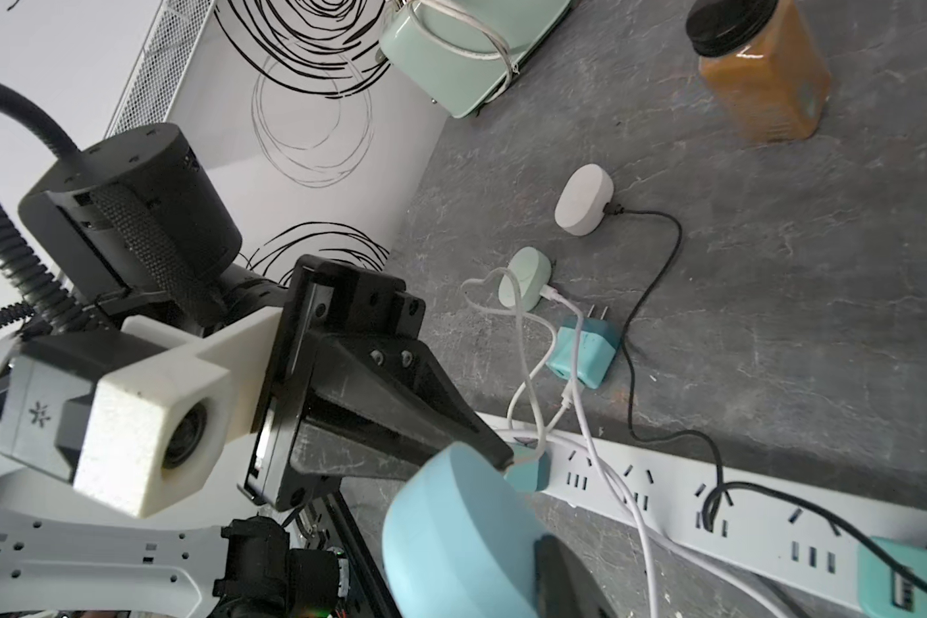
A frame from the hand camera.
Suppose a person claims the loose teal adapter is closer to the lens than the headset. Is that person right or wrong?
wrong
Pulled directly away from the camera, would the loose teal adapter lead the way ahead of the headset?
yes
